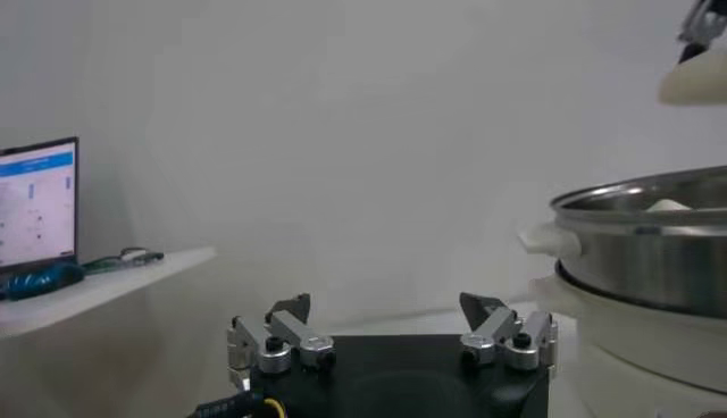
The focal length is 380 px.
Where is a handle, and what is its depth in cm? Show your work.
Pixel: (546, 239)
Edges: (519, 240), (578, 240)
Size in pixels = 578 - 519 = 59 px
Physical size: about 5.3 cm
Depth = focal length * physical size / size in pixels = 380 * 5.3 / 59 = 34.1 cm
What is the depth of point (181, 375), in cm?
83.8
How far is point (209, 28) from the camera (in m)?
0.749
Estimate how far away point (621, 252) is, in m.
0.283
